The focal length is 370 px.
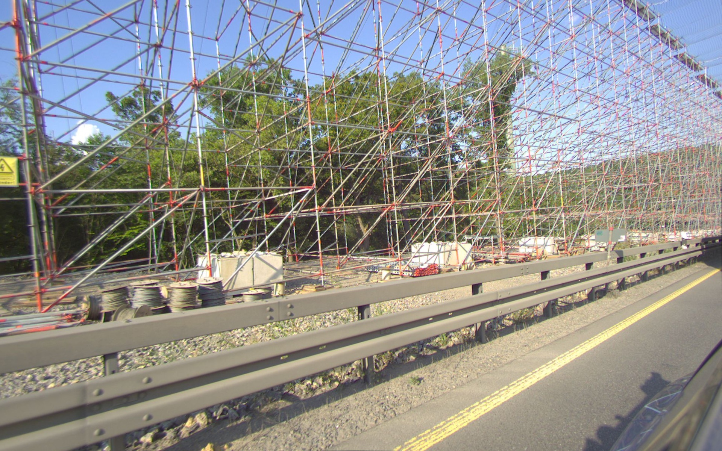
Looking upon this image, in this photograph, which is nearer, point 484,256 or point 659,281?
point 659,281

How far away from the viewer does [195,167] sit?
26.1m

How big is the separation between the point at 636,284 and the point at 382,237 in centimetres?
3410

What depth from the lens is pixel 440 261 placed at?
520 inches

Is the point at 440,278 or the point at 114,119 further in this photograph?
the point at 440,278

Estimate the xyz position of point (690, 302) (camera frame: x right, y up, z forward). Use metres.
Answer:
(6.12, -1.43, 6.83)

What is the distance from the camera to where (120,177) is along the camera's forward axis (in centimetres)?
2602

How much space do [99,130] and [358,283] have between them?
92.1 ft

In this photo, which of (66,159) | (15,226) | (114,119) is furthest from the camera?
(15,226)

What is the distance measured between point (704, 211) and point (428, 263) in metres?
40.7

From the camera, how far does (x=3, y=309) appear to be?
6636 millimetres

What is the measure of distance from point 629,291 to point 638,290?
0.76 ft

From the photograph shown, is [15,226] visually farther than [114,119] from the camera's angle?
Yes

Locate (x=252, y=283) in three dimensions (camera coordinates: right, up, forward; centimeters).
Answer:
(-244, -143, 883)

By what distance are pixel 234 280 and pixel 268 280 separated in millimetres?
851

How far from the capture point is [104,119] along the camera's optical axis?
296 inches

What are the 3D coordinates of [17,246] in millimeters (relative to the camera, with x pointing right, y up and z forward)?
(-26739, -1934, 29455)

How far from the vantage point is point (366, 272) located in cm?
1291

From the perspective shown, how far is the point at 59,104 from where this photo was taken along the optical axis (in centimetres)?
641

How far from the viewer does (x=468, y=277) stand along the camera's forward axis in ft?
35.0

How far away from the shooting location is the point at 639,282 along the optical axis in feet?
29.3

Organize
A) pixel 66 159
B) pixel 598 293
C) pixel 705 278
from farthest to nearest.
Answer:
pixel 66 159
pixel 705 278
pixel 598 293

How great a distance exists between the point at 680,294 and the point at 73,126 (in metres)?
16.0
